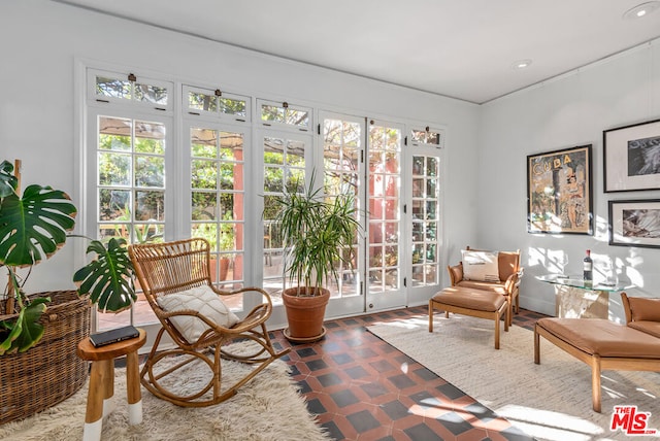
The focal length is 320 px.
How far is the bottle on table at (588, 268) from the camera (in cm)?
325.9
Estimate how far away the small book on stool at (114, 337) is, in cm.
185.6
